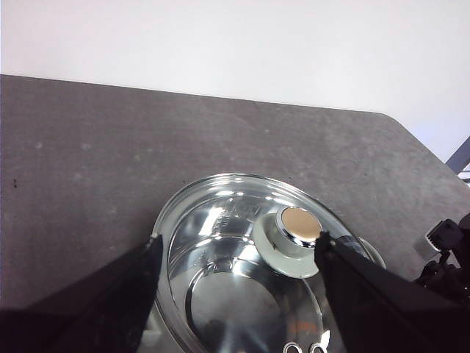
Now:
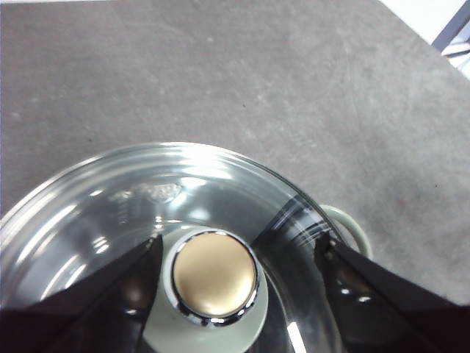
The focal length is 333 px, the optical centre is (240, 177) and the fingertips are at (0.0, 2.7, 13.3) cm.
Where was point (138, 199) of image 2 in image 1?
[234, 211]
